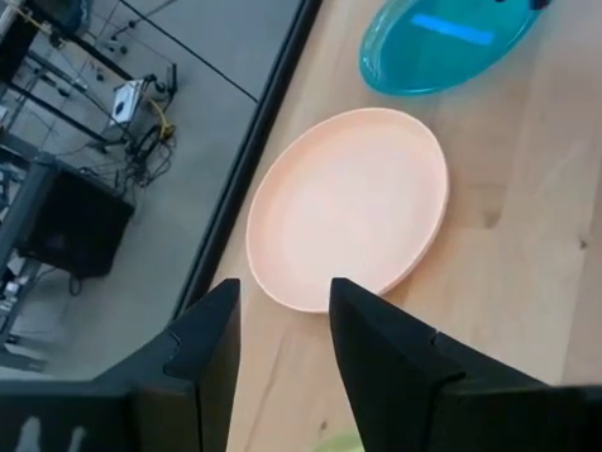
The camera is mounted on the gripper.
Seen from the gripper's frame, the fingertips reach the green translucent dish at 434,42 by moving 16 cm right, 9 cm up and 30 cm forward.
